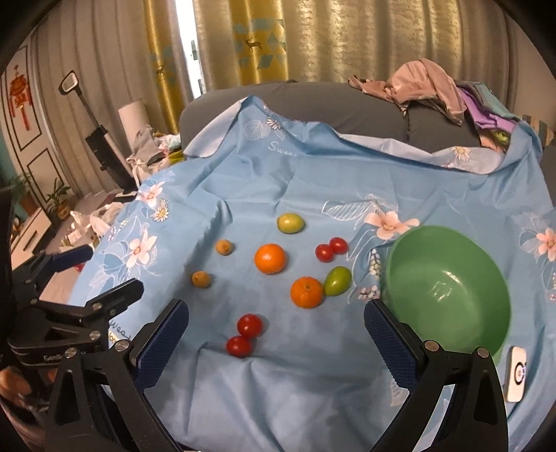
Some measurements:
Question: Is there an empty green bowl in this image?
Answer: yes

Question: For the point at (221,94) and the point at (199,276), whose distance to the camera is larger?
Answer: point at (221,94)

